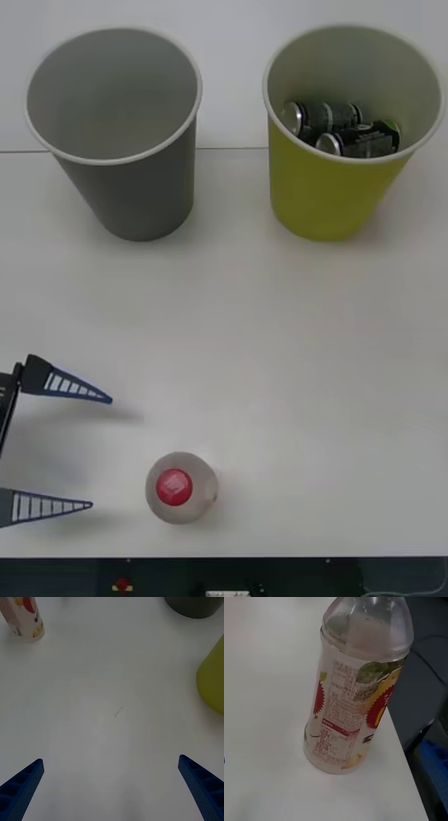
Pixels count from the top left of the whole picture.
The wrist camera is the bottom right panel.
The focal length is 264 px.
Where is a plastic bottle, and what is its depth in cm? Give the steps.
Location: (359, 661)
Edge pixels: (322, 646), (403, 662)
Apparent span = sqrt((403 - 322)^2 + (662 - 646)^2) = 83 px
Physical span: about 5.9 cm
Distance from the camera = focal length * physical span / apparent span = 264 * 5.9 / 83 = 18.8 cm
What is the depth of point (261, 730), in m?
0.286
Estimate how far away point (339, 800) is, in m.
0.239
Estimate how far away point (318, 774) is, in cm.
25.7
